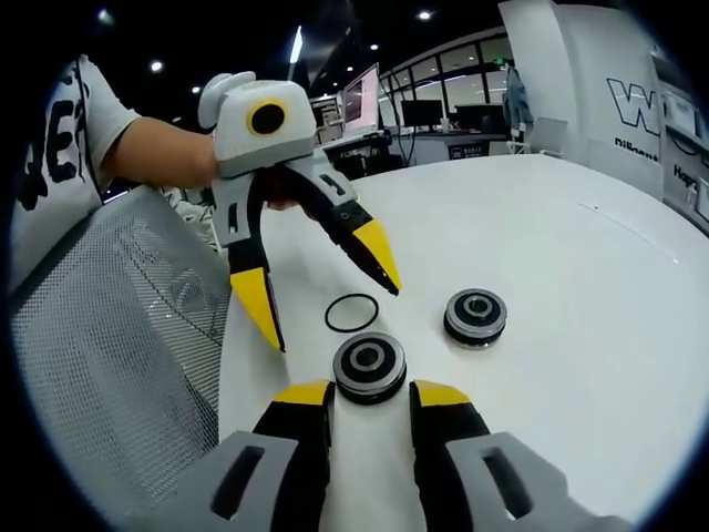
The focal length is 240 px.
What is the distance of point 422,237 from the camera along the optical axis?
268 millimetres

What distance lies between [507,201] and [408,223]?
18.6 centimetres

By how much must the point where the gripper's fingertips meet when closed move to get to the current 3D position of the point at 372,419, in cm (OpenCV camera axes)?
(0.0, 1.9, -1.4)

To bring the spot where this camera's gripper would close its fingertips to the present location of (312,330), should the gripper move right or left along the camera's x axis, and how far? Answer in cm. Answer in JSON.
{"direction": "left", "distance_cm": 4.5}

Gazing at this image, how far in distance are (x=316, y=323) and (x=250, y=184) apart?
119 mm

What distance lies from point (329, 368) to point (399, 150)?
258.1 centimetres

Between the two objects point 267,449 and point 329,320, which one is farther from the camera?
point 329,320

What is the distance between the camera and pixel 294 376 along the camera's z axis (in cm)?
14.4

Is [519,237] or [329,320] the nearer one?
[329,320]

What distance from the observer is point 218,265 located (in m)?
0.277

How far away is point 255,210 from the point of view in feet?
0.506

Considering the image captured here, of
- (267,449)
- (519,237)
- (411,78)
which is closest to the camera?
(267,449)

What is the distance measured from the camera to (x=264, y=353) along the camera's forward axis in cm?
16.6

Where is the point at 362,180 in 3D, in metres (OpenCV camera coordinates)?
(-0.005, -0.243, 0.582)

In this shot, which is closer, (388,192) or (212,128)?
(212,128)

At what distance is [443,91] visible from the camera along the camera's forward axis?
2796 millimetres

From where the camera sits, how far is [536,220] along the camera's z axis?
10.18 inches

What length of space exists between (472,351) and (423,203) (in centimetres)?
28.4

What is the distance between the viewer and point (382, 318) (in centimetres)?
17.5

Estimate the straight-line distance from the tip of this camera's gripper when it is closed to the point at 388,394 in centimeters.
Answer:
1.4

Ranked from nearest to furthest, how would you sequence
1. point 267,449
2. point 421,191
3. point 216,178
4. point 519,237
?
point 267,449 → point 216,178 → point 519,237 → point 421,191

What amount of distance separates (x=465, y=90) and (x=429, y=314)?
3.920m

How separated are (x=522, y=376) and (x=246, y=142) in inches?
8.97

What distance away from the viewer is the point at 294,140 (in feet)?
0.471

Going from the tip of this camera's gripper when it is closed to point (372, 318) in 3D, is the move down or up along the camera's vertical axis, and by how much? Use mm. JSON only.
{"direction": "up", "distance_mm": 27}

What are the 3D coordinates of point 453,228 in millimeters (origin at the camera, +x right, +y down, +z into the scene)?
(110, -54, 272)

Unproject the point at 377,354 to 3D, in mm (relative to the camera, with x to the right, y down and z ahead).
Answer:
(7, 46, 127)
